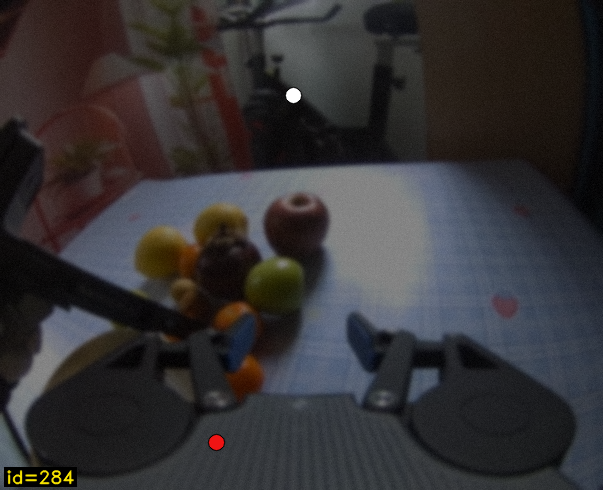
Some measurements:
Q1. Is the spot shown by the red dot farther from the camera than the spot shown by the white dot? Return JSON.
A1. {"result": false}

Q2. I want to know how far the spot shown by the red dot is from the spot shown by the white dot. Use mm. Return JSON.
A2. {"result_mm": 1207}

